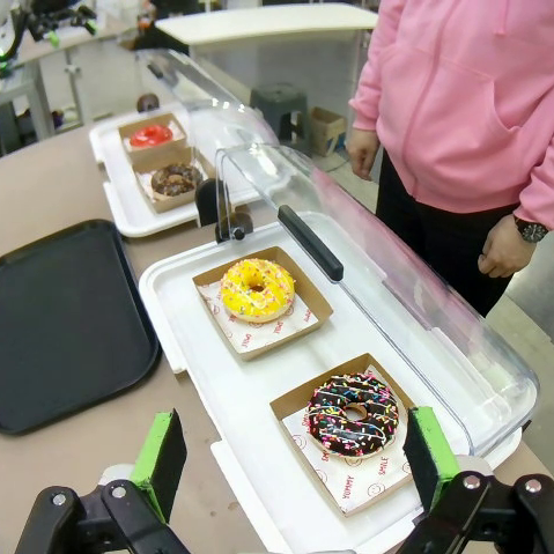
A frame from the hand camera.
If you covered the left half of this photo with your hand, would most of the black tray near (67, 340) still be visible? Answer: No.
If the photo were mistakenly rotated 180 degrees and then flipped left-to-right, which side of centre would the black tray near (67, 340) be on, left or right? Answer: Left.
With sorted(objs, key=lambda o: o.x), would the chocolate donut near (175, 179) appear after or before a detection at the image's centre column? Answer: Before.
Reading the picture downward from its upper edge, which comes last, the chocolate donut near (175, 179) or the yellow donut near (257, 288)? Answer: The yellow donut.
